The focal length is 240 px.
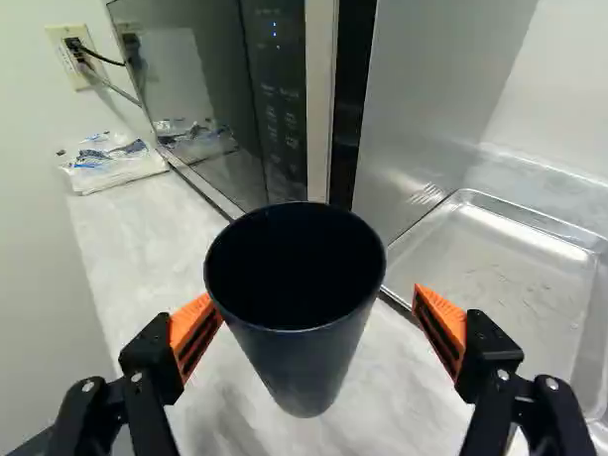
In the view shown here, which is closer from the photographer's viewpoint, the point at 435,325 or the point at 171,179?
the point at 435,325

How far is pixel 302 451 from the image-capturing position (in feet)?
0.576

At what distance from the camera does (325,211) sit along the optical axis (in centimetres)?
14.7

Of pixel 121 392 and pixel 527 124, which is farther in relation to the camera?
pixel 527 124

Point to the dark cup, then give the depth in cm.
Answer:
[305, 363], 10.5 cm

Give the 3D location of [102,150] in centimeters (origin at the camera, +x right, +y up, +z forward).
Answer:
(-42.1, 16.3, 51.6)

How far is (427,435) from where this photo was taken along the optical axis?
17.6 cm

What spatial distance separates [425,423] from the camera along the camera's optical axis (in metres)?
0.182

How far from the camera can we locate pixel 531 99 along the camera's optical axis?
1.161 feet

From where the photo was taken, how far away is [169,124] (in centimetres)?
39.0

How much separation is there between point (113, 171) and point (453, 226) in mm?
638

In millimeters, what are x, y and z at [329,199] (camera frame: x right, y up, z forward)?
(20, 21, 177)

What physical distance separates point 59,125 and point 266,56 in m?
0.541

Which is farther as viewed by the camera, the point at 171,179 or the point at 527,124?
the point at 171,179

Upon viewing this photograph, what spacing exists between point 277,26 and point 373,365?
0.905 feet

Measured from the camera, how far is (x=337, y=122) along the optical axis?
0.146 meters

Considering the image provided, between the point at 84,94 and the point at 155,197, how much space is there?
0.783 feet

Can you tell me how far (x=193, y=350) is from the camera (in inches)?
5.34
